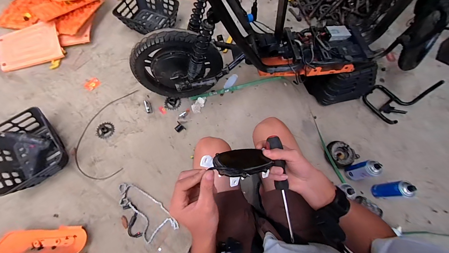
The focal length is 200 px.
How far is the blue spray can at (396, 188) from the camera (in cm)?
83.5
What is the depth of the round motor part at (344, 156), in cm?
94.5
